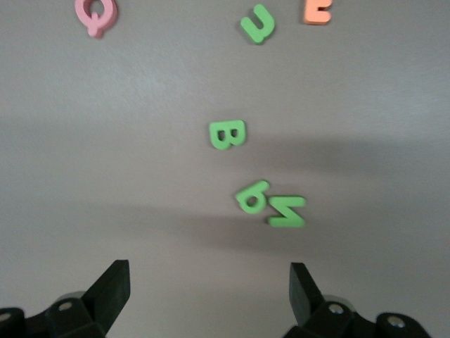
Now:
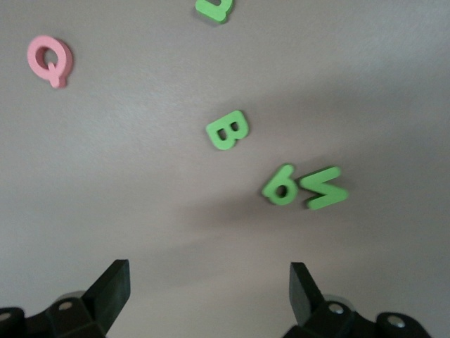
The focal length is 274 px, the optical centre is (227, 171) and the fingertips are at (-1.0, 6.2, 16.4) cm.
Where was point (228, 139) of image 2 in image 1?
[224, 141]
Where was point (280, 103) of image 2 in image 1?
[278, 128]
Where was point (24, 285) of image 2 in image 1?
out of view
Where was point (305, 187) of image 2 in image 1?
[272, 205]
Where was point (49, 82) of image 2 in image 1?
[87, 29]
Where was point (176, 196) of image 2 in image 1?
[160, 172]
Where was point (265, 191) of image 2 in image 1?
[238, 196]
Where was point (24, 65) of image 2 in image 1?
[69, 4]
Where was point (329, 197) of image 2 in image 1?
[288, 220]
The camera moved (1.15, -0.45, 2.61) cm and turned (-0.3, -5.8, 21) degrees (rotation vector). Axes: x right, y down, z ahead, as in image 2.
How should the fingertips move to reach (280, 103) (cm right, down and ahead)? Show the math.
In image 1: (278, 128)
Lens distortion: small
Without the rotation = (278, 128) rotated by (0.3, 5.8, -21) degrees = (287, 105)
Disparity in x = 287 - 280 = 7 px, too small to triangulate
Depth by eye: about 21.8 cm
Right of the camera = (x - centre x) * depth / focal length = (280 - 227) * 21.8 / 274 = 4.2 cm
Down from the camera = (y - centre y) * depth / focal length = (103 - 171) * 21.8 / 274 = -5.4 cm
From the fingertips = (right, down, depth) - fingertips = (4.2, -5.4, 21.8) - (-1.0, 6.2, 16.4) = (5.2, -11.6, 5.4) cm
If I closed now, would that point be between the fingertips? no
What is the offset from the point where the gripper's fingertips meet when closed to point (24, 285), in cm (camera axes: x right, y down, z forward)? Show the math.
In image 1: out of view, so can't triangulate
Depth by eye: about 27.6 cm
Right of the camera: about -20.7 cm
Down from the camera: about 11.6 cm
From the fingertips = (right, down, depth) - fingertips = (-20.7, 11.6, 27.6) - (-1.0, 6.2, 16.4) = (-19.7, 5.4, 11.2) cm
If I closed now, would that point be between the fingertips? no
